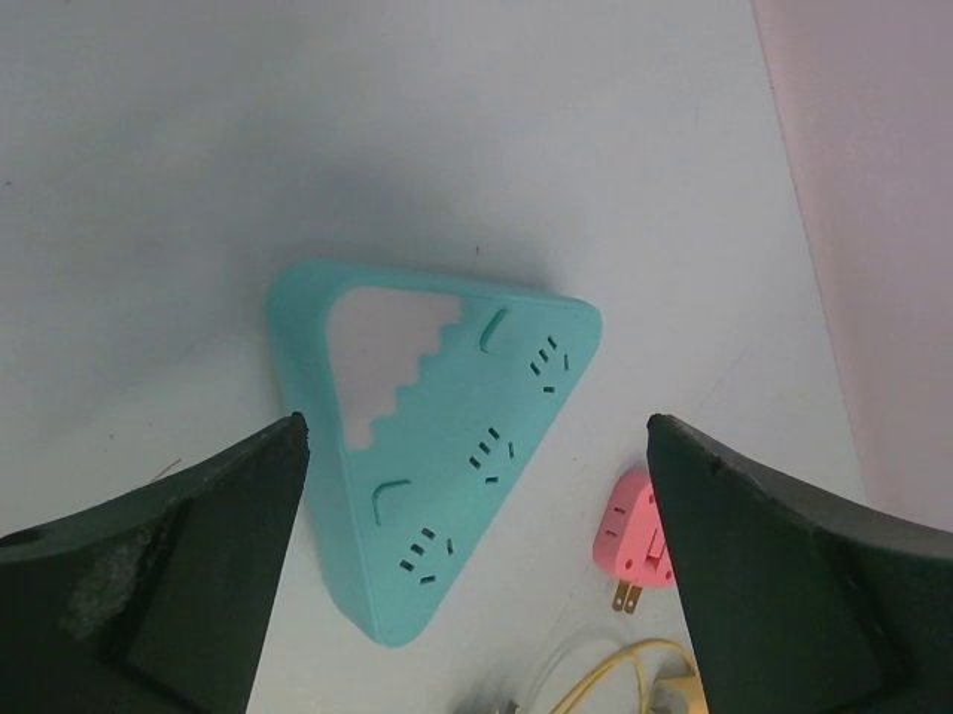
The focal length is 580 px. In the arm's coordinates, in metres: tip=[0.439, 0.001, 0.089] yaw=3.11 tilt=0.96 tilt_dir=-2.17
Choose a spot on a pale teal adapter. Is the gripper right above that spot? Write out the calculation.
Pale teal adapter: at (405, 502)
Where the gripper would land: (406, 409)
Offset right in the image ≈ 0.003 m
Offset up in the image ≈ -0.031 m
Image right, in the arm's axes = (cos(yaw), sin(yaw)) = (cos(3.11), sin(3.11)) = (-1.000, 0.032)
Image up, in the arm's axes = (-sin(yaw), cos(yaw)) = (-0.032, -1.000)
Move = offset right * image right + offset up * image up = 0.003 * (-1.000, 0.032) + (-0.031) * (-0.032, -1.000) = (-0.002, 0.031) m
Target = tip + move = (0.439, 0.001) + (-0.002, 0.031) = (0.437, 0.032) m
Length of the move = sqrt((-0.002)^2 + 0.031^2) = 0.031 m
Lined up (within 0.02 m)? 0.031 >= 0.02, so no
